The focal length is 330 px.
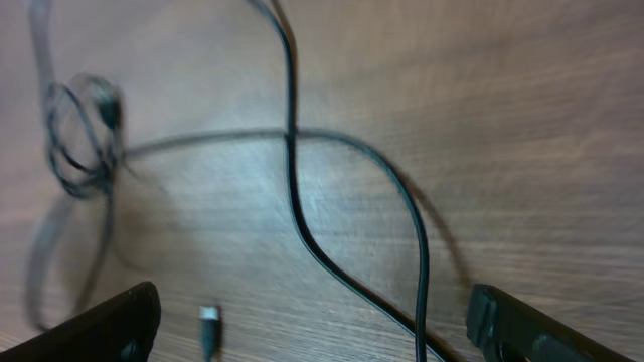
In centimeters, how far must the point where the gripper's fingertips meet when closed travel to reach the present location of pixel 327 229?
6.1

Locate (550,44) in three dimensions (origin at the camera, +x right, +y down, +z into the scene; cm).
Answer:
(8.2, -4.8, 11.4)

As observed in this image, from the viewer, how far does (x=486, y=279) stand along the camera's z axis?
0.119 meters

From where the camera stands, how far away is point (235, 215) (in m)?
0.185

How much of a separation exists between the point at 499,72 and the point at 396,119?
42mm

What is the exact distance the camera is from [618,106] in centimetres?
10.4

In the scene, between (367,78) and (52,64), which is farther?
(52,64)

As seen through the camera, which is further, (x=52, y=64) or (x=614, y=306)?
(x=52, y=64)

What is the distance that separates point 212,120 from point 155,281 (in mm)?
115

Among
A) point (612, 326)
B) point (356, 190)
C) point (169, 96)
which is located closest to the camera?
point (612, 326)

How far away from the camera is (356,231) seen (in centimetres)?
14.7

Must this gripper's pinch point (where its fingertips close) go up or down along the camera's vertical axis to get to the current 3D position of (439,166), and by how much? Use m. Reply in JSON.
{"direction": "up", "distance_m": 0.040}

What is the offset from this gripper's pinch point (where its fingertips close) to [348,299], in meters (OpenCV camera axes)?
(0.014, 0.019, 0.052)

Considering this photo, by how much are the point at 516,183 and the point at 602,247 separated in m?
0.031

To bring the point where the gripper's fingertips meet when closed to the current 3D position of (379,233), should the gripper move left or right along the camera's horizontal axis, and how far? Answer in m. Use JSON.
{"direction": "right", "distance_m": 0.027}

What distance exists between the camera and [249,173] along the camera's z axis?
0.182 meters

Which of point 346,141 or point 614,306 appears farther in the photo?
point 346,141

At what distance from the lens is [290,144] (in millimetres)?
170

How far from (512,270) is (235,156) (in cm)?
14.5

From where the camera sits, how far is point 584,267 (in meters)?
0.105

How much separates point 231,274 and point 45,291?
0.797ft

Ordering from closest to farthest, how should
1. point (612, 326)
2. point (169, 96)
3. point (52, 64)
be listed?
point (612, 326)
point (169, 96)
point (52, 64)

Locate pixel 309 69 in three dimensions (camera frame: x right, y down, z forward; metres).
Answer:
(-0.005, -0.056, 0.167)

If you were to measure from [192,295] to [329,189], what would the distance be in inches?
4.49

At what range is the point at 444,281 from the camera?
0.127 meters

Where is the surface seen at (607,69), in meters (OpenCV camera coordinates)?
(0.094, -0.036, 0.106)

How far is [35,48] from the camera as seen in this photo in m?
0.360
